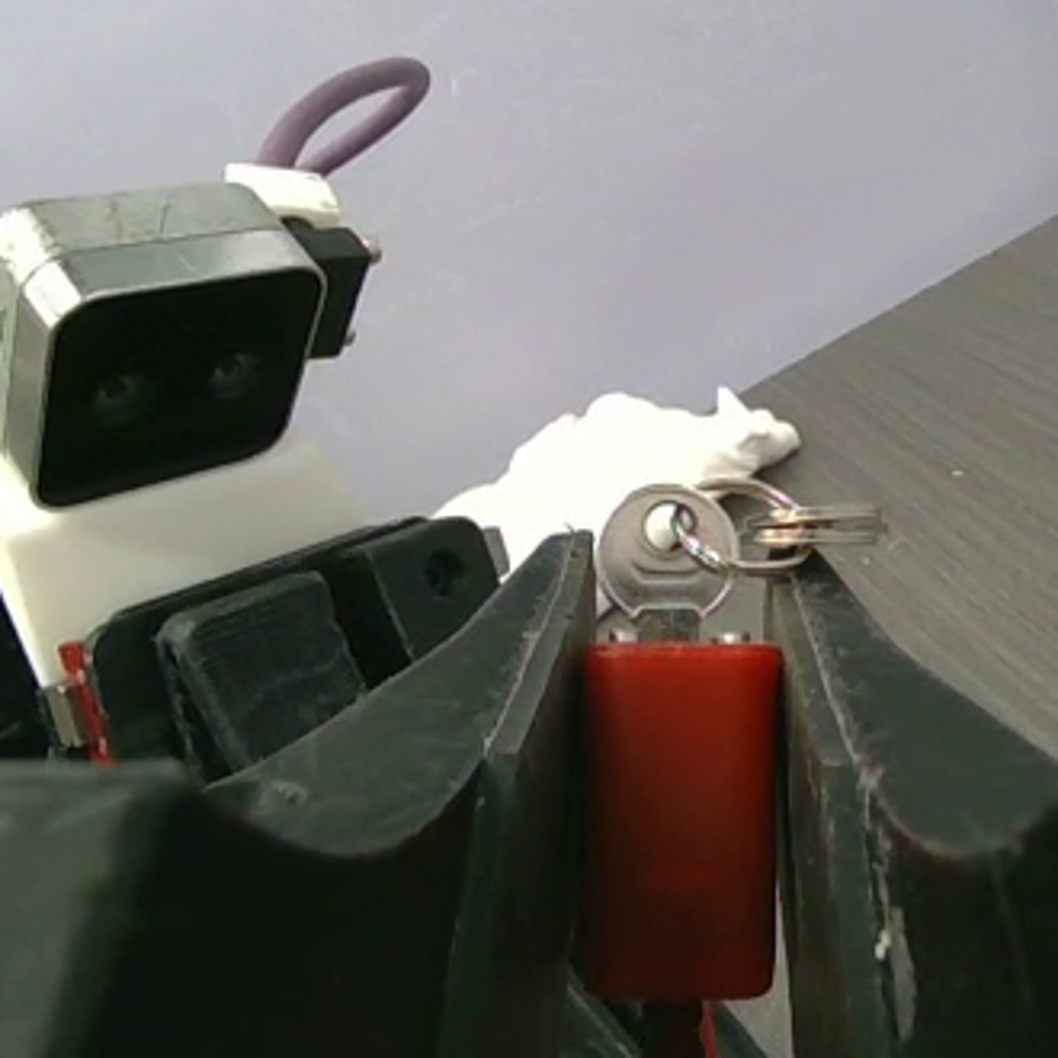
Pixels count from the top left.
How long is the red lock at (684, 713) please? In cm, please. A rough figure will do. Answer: Approximately 3 cm.
